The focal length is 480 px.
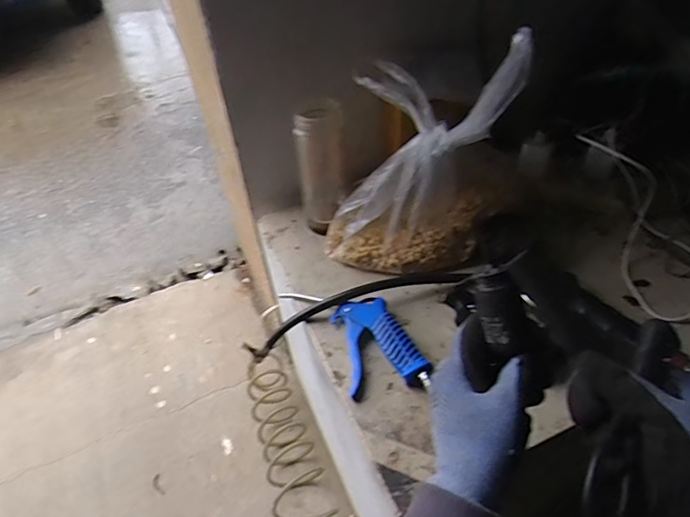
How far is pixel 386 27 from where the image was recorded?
75.1 cm

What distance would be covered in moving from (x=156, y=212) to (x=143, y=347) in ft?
1.763

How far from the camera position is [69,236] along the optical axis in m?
1.422

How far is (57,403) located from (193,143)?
3.275 feet

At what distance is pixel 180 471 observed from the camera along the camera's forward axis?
2.877 ft

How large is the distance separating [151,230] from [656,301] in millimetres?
1274

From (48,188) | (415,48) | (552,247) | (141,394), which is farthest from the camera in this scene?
(48,188)

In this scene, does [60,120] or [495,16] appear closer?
[495,16]

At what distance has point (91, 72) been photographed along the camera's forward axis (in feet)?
6.923

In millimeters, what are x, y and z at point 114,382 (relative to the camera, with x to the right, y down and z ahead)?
(-487, 263, 1010)

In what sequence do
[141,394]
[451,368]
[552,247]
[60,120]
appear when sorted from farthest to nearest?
[60,120] → [141,394] → [552,247] → [451,368]

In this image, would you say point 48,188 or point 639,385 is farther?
point 48,188

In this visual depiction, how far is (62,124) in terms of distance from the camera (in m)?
1.829

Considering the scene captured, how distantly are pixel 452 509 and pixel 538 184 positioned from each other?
18.52 inches

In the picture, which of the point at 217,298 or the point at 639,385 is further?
the point at 217,298

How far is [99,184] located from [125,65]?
3.359 ft

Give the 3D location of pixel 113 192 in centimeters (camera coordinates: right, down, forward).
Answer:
(-75.1, -21.3, 154.9)

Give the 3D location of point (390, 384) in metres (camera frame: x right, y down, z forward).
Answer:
(0.048, 0.132, 0.503)

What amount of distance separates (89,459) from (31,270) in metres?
0.676

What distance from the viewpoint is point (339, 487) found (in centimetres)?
83.5

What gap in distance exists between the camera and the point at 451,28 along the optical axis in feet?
2.148

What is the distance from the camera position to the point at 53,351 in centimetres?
106.8

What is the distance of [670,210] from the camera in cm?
55.9
